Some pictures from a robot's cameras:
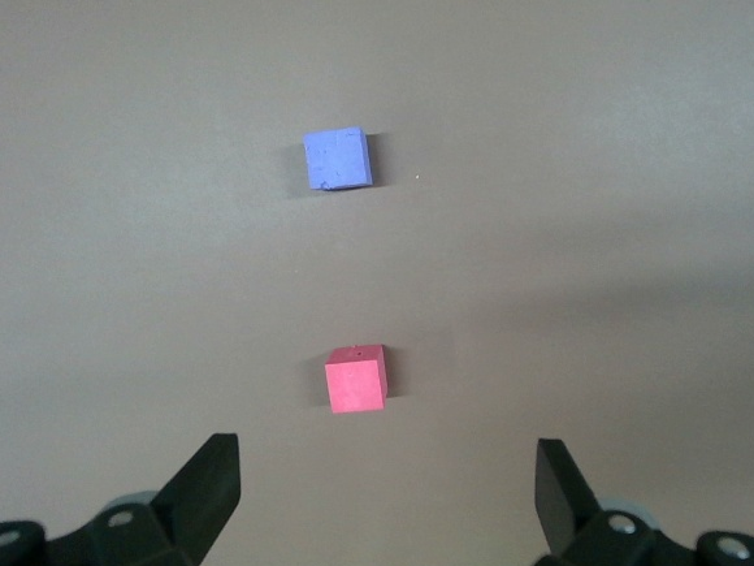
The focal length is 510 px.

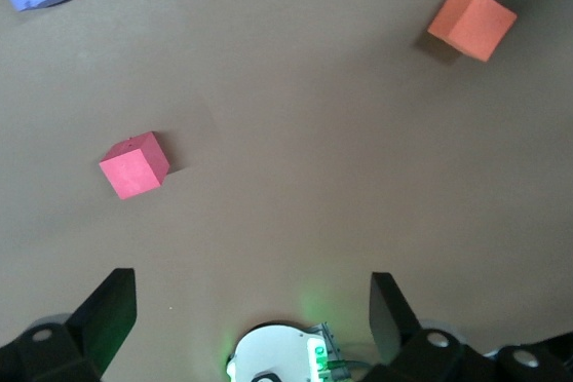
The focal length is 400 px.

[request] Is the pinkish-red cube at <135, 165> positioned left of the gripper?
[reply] Yes.
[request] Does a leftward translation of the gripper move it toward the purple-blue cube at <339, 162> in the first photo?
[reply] Yes.
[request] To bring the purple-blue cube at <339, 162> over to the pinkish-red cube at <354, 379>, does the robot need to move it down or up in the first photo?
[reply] Down.
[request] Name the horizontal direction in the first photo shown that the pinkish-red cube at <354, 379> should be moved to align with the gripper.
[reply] Right.
